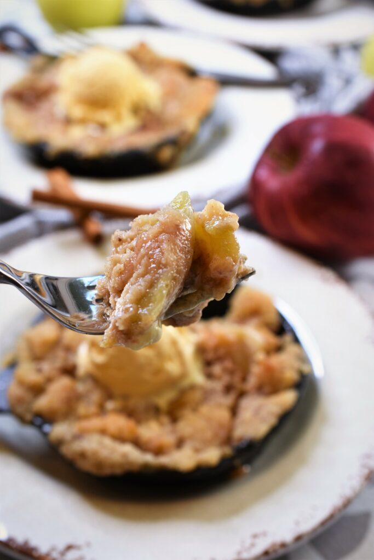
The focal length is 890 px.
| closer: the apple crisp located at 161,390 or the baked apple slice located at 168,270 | the baked apple slice |
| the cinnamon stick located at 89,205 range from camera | 0.457 meters |
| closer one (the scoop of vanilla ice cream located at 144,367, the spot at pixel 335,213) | the scoop of vanilla ice cream located at 144,367 |
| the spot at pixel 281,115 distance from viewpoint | 0.550 meters |
